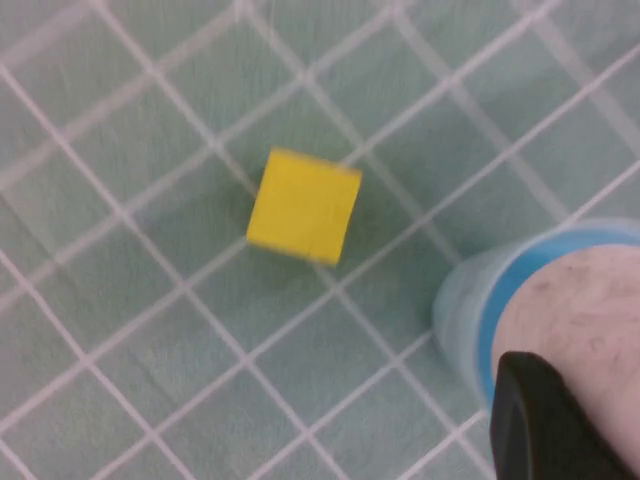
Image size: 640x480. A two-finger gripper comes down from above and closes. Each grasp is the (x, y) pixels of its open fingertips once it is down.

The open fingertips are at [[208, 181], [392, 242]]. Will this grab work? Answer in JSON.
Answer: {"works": true}

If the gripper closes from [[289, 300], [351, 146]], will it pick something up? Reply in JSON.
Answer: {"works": true}

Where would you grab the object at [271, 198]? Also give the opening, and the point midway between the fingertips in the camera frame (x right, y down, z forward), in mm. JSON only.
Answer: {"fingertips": [[232, 197], [367, 235]], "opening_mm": 58, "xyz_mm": [-9, -12, 253]}

